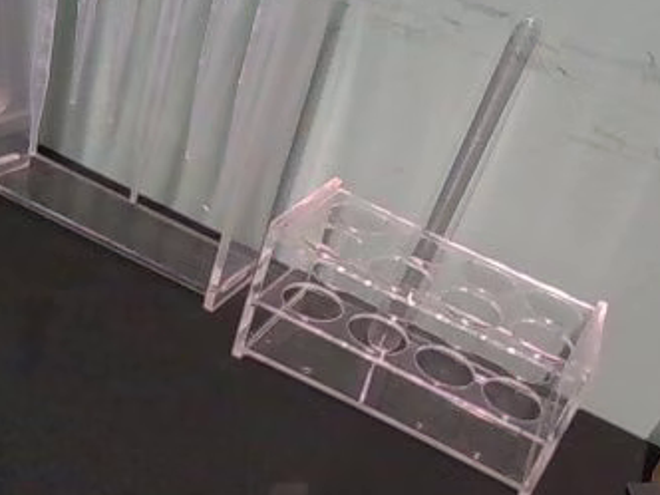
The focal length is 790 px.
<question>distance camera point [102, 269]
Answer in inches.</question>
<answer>Its depth is about 16.0 inches.</answer>
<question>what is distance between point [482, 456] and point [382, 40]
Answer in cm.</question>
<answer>I get 21.0 centimetres.</answer>
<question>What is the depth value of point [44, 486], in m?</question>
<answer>I'd estimate 0.289 metres.</answer>
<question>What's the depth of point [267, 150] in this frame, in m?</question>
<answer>Around 0.441 metres.</answer>
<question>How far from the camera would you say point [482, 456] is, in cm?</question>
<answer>The depth is 35.7 centimetres.</answer>
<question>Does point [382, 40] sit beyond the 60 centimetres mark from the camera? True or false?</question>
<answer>False</answer>
